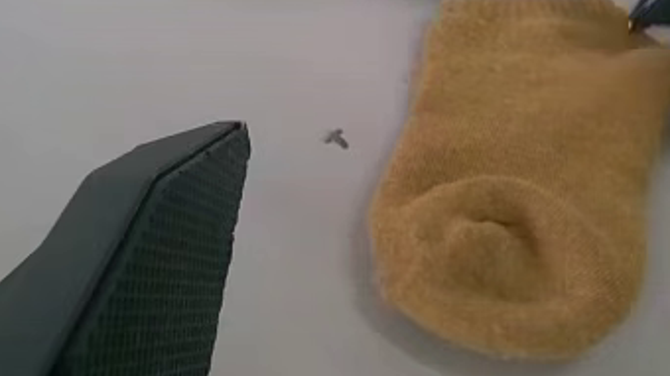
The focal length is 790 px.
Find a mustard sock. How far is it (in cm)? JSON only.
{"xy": [507, 217], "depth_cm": 20.1}
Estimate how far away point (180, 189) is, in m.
0.08
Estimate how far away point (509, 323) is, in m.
0.18
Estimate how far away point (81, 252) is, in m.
0.07
